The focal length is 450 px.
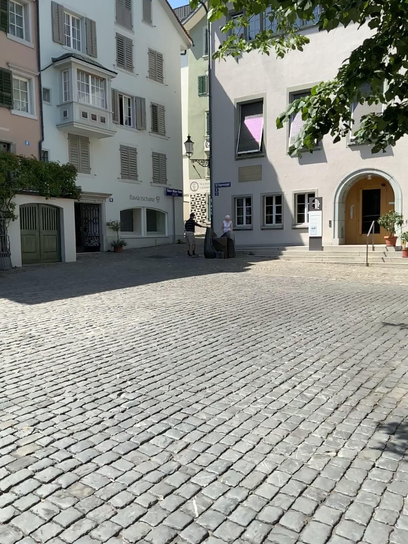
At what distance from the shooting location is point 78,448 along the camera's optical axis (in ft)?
10.2

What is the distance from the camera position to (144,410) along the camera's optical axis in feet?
12.3

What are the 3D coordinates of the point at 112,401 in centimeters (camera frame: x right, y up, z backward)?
(-80, -114, -395)

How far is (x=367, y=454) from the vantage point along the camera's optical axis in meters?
2.92

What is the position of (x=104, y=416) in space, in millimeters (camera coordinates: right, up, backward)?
(-810, -1175, -3645)

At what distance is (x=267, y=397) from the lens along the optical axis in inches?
155

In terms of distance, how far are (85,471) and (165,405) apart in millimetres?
1099

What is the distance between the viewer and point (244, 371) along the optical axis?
182 inches

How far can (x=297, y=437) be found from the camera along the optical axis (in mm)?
3172

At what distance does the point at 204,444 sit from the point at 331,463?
85 centimetres

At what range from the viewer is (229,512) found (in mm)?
2391

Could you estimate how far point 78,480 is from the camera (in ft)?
8.92

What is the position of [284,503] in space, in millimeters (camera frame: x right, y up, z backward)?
(433, -1265, -2459)

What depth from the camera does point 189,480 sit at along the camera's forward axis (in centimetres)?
269
